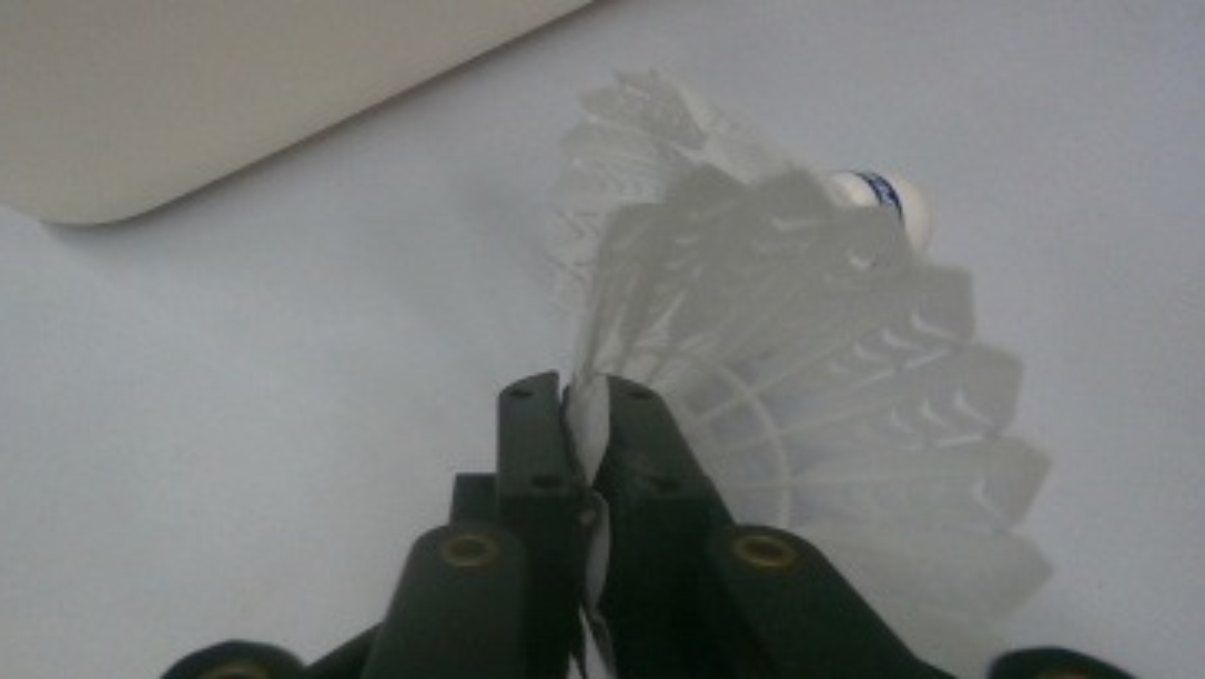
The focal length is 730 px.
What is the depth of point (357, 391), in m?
0.164
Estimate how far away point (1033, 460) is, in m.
0.153
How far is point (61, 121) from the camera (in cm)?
14.5
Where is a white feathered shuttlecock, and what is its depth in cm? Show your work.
Position in the image: (770, 307)
Opposite edges: (561, 183), (1019, 516)
Size in pixels = √((1019 - 561)² + (516 - 183)²) = 566 px
Actual size ≈ 11.8 cm
Distance = focal length · actual size / size in pixels = 730 · 11.8 / 566 = 15.2 cm
